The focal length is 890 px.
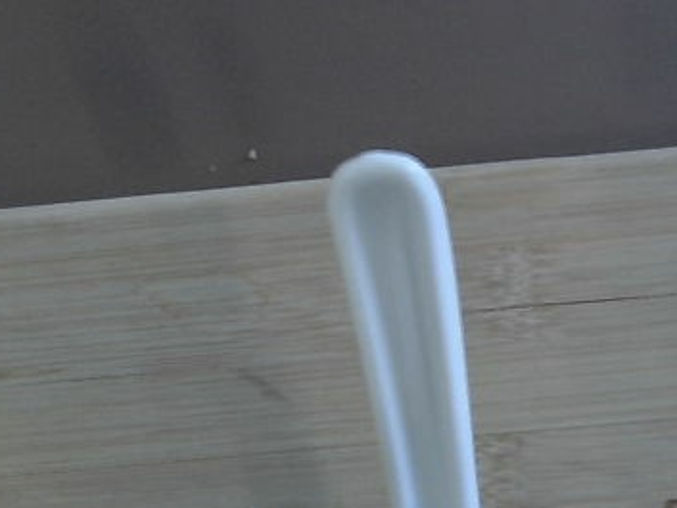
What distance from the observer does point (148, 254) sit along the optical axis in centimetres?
21.9

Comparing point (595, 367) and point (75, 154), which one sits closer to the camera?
point (595, 367)

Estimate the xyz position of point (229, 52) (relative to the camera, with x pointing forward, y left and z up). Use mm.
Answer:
(230, 27, 51)

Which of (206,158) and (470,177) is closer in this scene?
(470,177)

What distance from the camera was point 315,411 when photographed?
21.9 cm

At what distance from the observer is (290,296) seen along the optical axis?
0.713 feet

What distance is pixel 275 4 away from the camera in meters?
0.227

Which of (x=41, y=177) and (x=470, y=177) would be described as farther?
(x=41, y=177)

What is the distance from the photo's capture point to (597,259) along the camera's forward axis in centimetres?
21.2

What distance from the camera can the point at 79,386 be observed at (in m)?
0.223

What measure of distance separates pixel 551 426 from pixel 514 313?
0.030 m

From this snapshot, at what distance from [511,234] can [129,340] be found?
9.6 centimetres

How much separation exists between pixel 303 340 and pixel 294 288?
1.3 cm

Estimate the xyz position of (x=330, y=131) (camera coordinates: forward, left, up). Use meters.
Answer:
(0.230, 0.002, 0.031)

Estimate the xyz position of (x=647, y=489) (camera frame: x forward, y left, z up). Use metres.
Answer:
(0.216, -0.077, -0.059)

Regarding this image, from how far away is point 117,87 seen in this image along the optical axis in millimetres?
233

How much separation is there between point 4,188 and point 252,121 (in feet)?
0.216

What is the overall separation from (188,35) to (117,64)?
0.064ft

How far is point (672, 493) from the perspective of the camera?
21.6 cm

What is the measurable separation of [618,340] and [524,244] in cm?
3.3

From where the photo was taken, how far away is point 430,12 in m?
0.223
